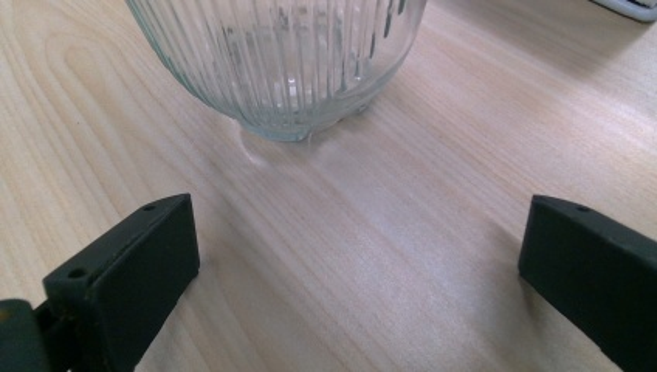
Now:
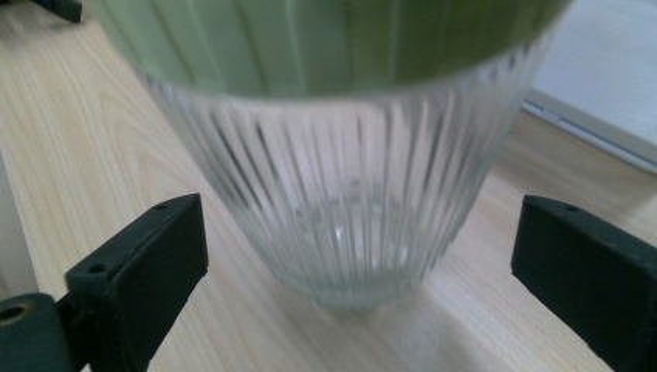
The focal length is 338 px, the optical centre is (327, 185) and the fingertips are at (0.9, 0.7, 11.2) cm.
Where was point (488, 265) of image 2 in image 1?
[451, 105]
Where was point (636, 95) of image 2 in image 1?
out of view
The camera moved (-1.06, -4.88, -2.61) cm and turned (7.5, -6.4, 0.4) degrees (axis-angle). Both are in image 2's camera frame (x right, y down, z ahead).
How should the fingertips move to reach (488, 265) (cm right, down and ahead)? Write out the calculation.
Match in image 1: (451, 105)
Lens distortion: small
Without the rotation = (451, 105) rotated by (-7.5, 6.4, -0.4) degrees = (492, 147)
Parallax in y = 147 - 265 = -118 px
Pixels from centre = 147 - 185 = -38 px
Depth = (focal length · move down - pixels from centre · move ahead) / parallax = (338 · (-4.88) - (-38) · (-2.61)) / (-118) = (-1649.44 - 99.18) / (-118) = -1748.62 / (-118) = 14.8 cm
Right of the camera = (x - centre x) · depth / focal length = (488 - 327) · 14.8 / 338 = 7.0 cm
Down from the camera = (y - centre y) · depth / focal length = (265 - 185) · 14.8 / 338 = 3.5 cm
Offset = (right, down, depth) - fingertips = (7.0, 3.5, 14.8) - (0.9, 0.7, 11.2) = (6.1, 2.8, 3.6) cm
Between the fingers? no
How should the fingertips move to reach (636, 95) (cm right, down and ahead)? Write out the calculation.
Match in image 1: out of view, so can't triangulate
Depth ≈ 17.3 cm
Right of the camera = (x - centre x) · depth / focal length = (636 - 327) · 17.3 / 338 = 15.8 cm
Down from the camera = (y - centre y) · depth / focal length = (95 - 185) · 17.3 / 338 = -4.6 cm
Offset = (right, down, depth) - fingertips = (15.8, -4.6, 17.3) - (0.9, 0.7, 11.2) = (14.9, -5.3, 6.1) cm
Between the fingers? no
